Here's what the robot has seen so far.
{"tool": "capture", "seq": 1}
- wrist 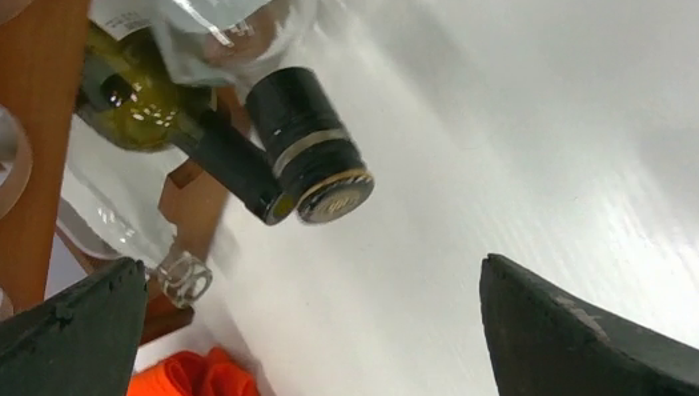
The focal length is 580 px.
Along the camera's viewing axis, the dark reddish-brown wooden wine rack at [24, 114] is 21.7 centimetres out.
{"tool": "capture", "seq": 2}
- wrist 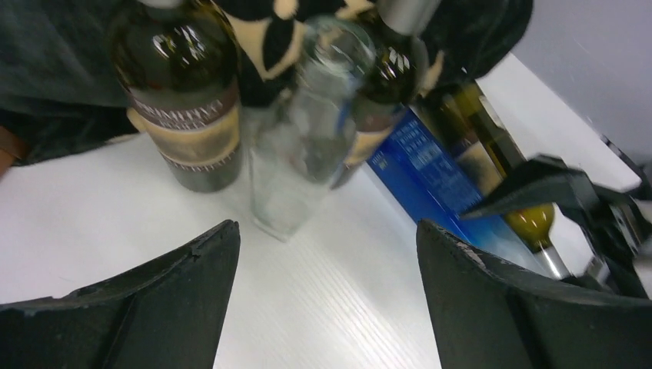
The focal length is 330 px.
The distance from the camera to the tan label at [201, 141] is 24.0 centimetres.
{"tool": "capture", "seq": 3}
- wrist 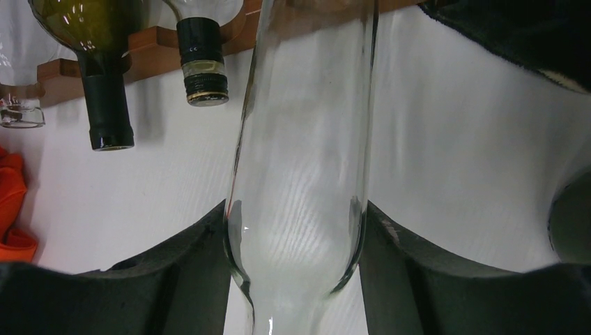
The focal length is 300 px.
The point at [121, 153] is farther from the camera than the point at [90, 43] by 5.1 centimetres.
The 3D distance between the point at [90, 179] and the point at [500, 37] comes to 34.6 centimetres.
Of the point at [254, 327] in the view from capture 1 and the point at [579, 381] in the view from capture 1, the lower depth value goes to the point at [579, 381] in the view from capture 1.
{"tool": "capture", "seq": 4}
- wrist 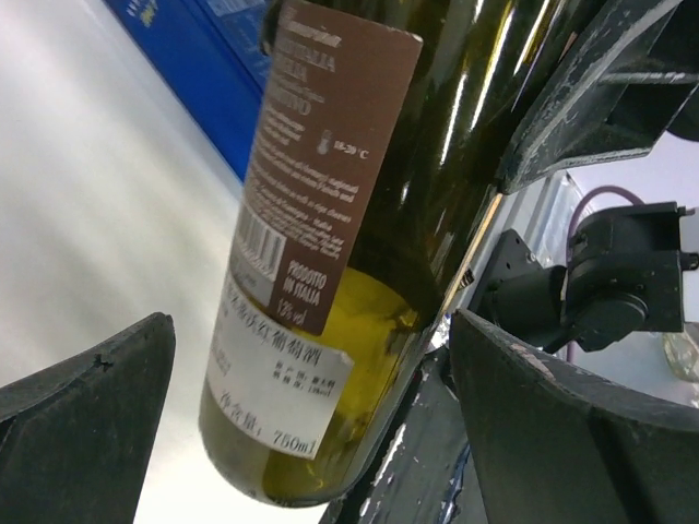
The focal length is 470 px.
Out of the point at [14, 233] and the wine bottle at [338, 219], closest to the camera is the wine bottle at [338, 219].
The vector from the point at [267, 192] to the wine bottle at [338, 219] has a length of 2.2 centimetres.
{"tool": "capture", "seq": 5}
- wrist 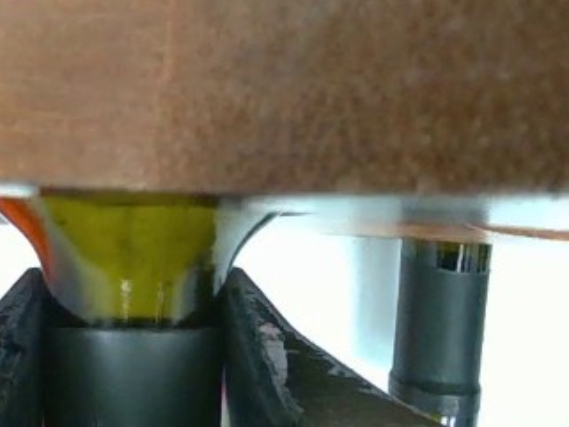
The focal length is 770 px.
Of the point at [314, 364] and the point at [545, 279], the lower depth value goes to the point at [314, 364].
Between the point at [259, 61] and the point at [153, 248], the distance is 5.4 centimetres.
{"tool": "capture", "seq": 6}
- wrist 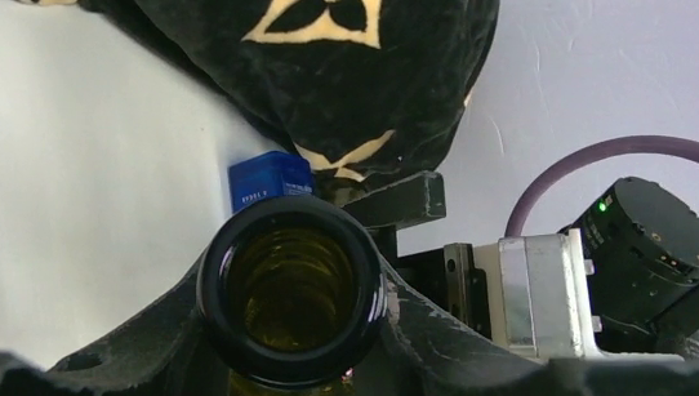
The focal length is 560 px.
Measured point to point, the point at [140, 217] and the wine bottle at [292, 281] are 34.3 centimetres apart.
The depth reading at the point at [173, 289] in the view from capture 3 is 6.6 centimetres.
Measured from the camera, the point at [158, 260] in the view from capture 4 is 24.6 centimetres away.
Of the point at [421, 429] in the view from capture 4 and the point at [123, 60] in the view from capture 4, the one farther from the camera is the point at [421, 429] in the view from capture 4.
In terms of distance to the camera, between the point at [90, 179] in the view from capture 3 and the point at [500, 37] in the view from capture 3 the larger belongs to the point at [90, 179] in the view from capture 3.
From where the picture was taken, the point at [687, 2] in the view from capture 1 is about 19.8 centimetres away.
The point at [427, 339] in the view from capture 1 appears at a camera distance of 29.0 centimetres.
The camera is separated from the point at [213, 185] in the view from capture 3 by 24.3 centimetres.
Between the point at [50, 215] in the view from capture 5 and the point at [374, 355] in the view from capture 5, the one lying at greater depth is the point at [374, 355] in the view from capture 5.
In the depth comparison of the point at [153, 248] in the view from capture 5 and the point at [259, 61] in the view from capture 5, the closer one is the point at [259, 61] in the view from capture 5.
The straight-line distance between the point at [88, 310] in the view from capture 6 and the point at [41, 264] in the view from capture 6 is 4.4 centimetres.
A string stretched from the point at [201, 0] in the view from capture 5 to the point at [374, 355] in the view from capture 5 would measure 25.8 centimetres.
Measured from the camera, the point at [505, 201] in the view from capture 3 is 18.3 centimetres away.
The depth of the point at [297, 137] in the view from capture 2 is 18.1 centimetres.
